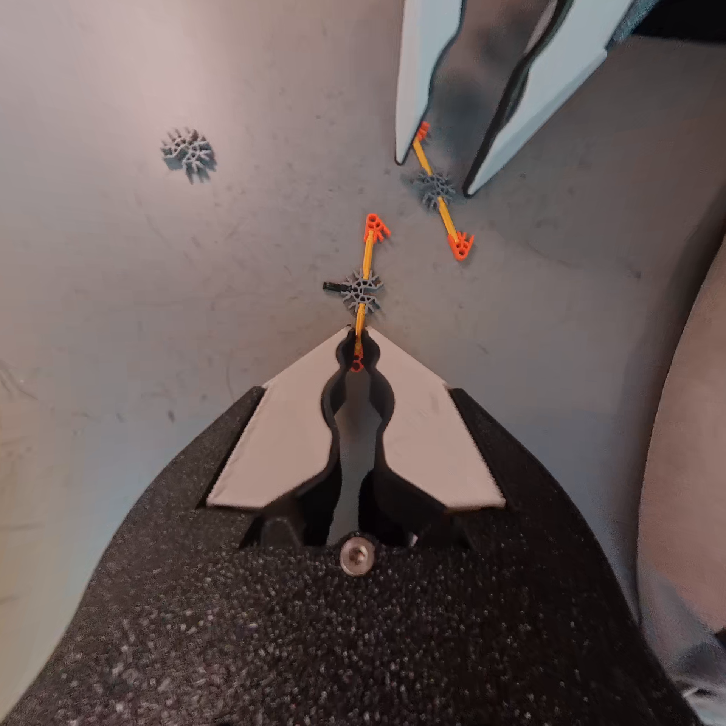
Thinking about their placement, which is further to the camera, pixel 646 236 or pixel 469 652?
pixel 646 236

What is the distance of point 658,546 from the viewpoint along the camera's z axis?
0.140 meters

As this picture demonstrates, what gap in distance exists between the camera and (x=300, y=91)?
0.522ft

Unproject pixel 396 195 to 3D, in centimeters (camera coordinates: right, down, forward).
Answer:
(1.8, -9.0, 16.3)

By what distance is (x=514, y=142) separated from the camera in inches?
5.42

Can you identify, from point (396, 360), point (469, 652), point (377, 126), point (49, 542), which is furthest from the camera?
point (377, 126)

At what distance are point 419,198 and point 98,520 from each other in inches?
8.61

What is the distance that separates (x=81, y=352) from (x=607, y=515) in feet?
0.911

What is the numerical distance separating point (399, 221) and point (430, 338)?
0.065 m

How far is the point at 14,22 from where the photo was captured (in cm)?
14.3

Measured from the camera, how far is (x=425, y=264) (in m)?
0.163

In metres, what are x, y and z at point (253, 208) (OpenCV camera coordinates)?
(-0.055, -0.078, 0.153)

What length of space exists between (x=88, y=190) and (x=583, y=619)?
0.225 metres

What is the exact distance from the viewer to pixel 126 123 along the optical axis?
14.7cm

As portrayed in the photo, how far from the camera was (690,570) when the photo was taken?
5.10 inches

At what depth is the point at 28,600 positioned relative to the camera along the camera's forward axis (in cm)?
13.0

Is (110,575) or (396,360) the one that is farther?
(396,360)

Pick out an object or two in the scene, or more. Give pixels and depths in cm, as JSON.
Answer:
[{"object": "small assembly", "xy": [361, 290], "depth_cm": 15.7}, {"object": "loose grey hub", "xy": [188, 151], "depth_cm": 14.7}]
